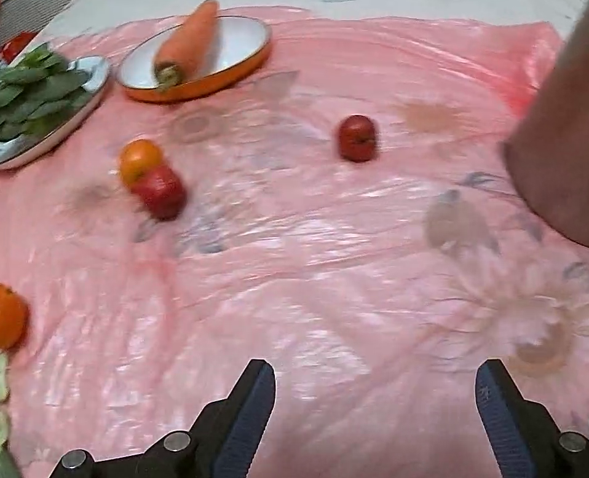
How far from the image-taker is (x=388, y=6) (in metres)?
0.434

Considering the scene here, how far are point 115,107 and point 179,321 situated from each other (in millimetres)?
255

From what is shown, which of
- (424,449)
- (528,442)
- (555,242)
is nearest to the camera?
(528,442)

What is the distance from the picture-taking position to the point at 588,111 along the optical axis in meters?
0.176

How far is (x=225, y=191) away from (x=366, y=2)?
1.223 feet

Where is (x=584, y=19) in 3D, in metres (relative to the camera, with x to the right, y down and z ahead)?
(0.177, -0.153, 0.161)

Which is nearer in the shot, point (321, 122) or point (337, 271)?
point (337, 271)

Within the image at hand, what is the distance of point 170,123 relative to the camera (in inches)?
12.20

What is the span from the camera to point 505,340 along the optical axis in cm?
17.6

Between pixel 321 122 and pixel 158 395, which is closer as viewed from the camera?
pixel 158 395

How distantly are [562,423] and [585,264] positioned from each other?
12.2 cm

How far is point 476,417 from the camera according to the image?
153 mm

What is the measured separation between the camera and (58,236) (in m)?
0.246

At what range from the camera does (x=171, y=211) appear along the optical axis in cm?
24.7

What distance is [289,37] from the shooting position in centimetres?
38.9

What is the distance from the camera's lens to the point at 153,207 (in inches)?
9.52

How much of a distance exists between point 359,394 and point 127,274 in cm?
15.7

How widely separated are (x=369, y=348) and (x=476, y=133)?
0.211 m

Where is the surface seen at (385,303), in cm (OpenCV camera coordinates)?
(4.8, 3.5, 19.6)

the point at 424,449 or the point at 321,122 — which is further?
the point at 321,122

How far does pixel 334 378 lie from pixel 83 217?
0.704 feet

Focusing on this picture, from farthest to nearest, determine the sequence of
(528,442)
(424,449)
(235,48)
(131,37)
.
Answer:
(131,37), (235,48), (424,449), (528,442)

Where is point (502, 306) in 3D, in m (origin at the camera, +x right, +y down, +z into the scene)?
(0.116, 0.038, 0.188)
